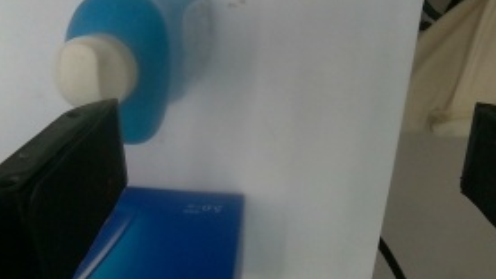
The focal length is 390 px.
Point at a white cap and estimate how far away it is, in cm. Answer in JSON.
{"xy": [97, 68], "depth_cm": 15.4}
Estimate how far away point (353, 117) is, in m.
0.36
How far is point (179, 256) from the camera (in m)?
0.29
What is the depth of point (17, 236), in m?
0.06
